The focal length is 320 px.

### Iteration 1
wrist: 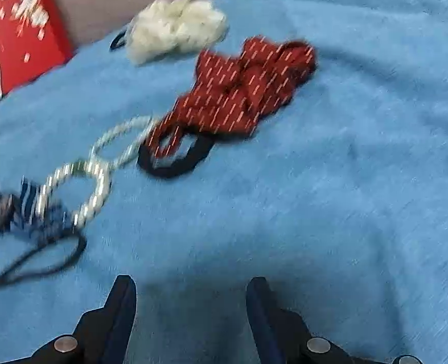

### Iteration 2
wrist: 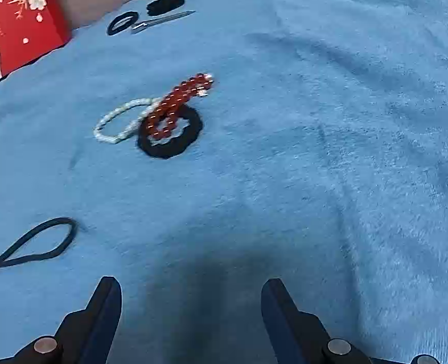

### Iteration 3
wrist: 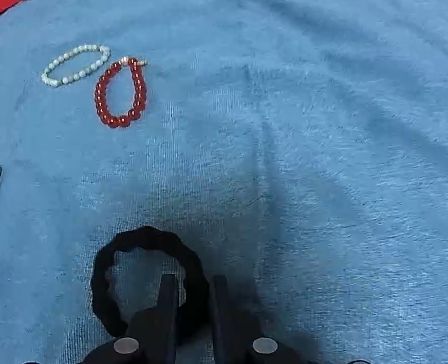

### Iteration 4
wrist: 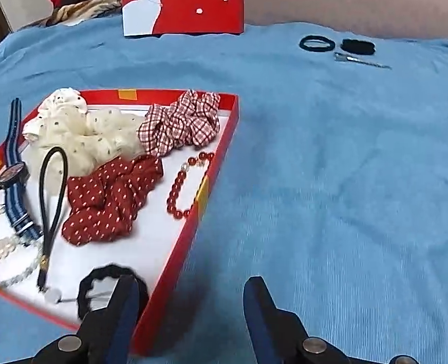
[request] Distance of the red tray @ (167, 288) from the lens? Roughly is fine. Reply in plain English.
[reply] As far as I can tell, the red tray @ (167, 288) is 0.20 metres from the camera.
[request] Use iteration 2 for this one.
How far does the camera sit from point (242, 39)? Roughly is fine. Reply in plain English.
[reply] Seen from the camera, point (242, 39) lies at a depth of 0.27 metres.
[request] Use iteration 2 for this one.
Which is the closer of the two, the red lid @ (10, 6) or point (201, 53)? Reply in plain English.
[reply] Between the red lid @ (10, 6) and point (201, 53), the one more in the foreground is point (201, 53).
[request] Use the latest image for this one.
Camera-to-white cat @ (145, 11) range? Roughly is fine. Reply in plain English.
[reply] Looking through the camera, the white cat @ (145, 11) is about 0.52 metres away.
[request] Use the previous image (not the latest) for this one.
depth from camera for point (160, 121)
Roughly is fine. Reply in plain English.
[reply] Point (160, 121) appears at a camera distance of 0.18 metres.
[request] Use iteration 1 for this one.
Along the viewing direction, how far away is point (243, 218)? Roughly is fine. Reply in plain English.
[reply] Point (243, 218) is at a depth of 0.15 metres.
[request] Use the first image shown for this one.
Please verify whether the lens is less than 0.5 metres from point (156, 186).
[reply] Yes.
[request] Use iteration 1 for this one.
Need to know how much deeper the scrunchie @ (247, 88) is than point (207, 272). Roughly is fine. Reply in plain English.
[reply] Along the depth axis, the scrunchie @ (247, 88) lies beyond point (207, 272) by 0.05 metres.
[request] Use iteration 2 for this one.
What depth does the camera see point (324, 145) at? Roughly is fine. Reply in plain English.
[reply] The distance from the camera to point (324, 145) is 0.18 metres.
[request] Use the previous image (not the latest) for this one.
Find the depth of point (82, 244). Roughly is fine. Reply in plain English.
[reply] The camera's distance to point (82, 244) comes out to 0.15 metres.
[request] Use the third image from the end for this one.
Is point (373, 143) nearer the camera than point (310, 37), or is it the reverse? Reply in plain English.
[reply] Comparing point (373, 143) with point (310, 37), the nearer to the camera is point (373, 143).
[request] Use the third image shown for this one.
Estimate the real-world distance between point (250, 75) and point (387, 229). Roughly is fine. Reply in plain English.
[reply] The vector from point (250, 75) to point (387, 229) has a length of 0.12 metres.
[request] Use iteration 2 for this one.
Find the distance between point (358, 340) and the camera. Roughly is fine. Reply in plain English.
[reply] From where the picture was taken, point (358, 340) is about 0.12 metres away.
